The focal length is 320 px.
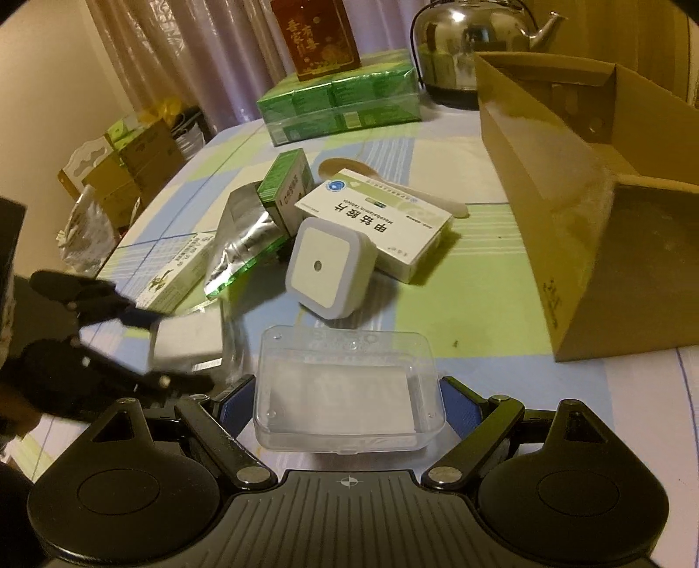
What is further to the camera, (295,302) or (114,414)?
(295,302)

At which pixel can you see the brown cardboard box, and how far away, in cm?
[590, 210], 11.0 cm

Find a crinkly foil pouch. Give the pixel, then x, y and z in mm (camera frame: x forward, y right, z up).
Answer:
[245, 243], at (252, -83, 49)

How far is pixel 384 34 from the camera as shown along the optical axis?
3.478 ft

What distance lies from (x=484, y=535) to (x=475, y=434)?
35 mm

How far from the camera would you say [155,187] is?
1.10 m

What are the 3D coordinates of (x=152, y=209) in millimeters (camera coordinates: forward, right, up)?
(522, -369, 180)

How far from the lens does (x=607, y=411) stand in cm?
14.5

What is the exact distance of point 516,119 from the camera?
0.20 meters

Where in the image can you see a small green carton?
(286,188)

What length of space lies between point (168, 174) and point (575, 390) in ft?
4.94

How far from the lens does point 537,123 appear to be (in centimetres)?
15.6

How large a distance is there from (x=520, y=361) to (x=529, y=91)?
35.4 centimetres

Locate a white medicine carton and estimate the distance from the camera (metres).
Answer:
[371,223], 0.262 metres

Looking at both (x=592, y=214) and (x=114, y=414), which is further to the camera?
(x=592, y=214)

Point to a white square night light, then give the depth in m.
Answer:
(330, 267), 0.222 m

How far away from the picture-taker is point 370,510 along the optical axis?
0.161ft

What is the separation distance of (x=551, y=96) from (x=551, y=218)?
29.6 centimetres

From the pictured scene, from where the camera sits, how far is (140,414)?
7.1cm

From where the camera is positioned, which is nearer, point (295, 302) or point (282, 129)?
point (295, 302)

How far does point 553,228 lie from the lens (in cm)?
16.5

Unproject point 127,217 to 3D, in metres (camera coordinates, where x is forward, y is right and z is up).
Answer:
(1.024, -0.848, 0.334)

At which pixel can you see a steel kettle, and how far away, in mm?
[472,44], 388 mm
